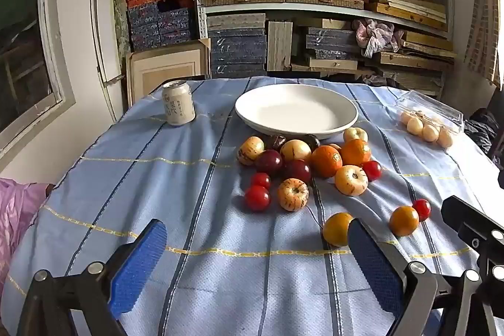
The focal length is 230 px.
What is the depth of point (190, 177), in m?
0.332
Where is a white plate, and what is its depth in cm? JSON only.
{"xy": [286, 109], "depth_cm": 50.5}
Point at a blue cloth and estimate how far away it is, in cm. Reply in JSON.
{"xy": [247, 295], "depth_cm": 18.8}
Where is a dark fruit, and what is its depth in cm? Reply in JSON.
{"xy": [296, 169], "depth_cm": 29.8}
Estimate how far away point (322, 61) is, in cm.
141.1
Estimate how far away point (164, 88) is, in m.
0.436
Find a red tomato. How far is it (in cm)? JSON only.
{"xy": [257, 199], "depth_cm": 26.7}
